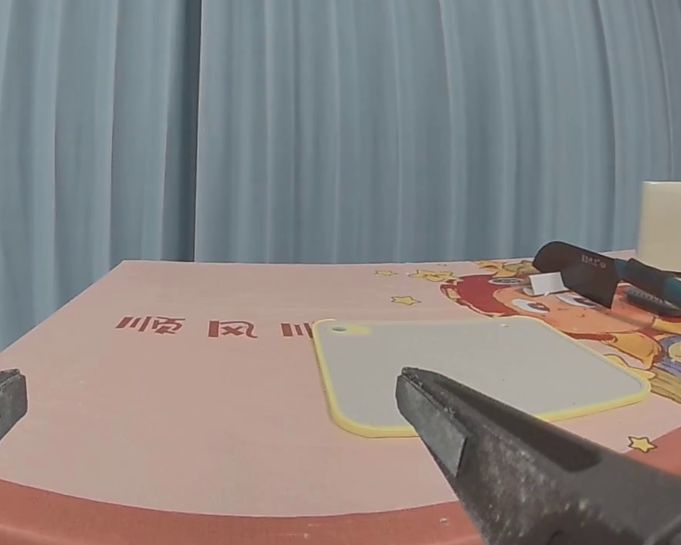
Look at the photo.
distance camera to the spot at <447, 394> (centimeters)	9
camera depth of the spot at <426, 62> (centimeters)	120
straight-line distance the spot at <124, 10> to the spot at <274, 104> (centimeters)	56
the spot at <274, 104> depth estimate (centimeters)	109
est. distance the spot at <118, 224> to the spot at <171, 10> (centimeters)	68
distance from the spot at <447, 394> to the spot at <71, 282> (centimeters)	127
